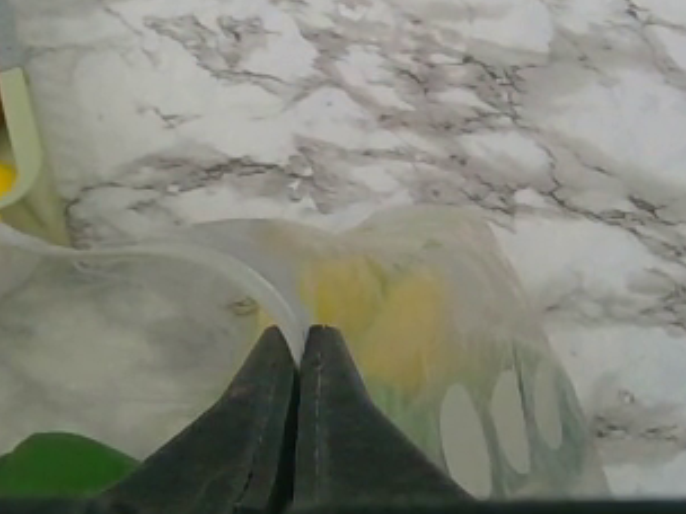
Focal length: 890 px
please estimate depth for the spot at x=323, y=61
Roughly is fine. Say it as you would aloud.

forty-six centimetres

What's the camera's distance to the spot at x=644, y=485? Roughly is fine. Say it as you would aloud.

thirty-six centimetres

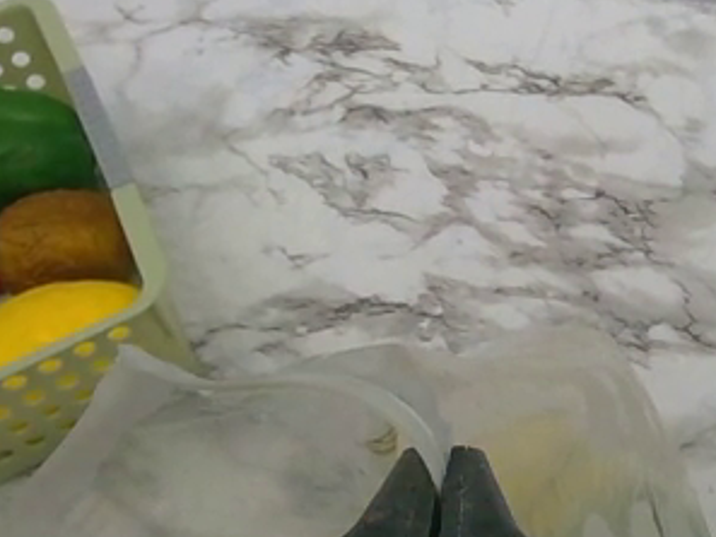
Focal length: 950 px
please estimate depth for the spot at x=391, y=225
Roughly is fine. Say it as you would aloud.

forty-nine centimetres

What's the camera's distance to the spot at x=95, y=502? Roughly is fine. Say it as you would aloud.

forty-three centimetres

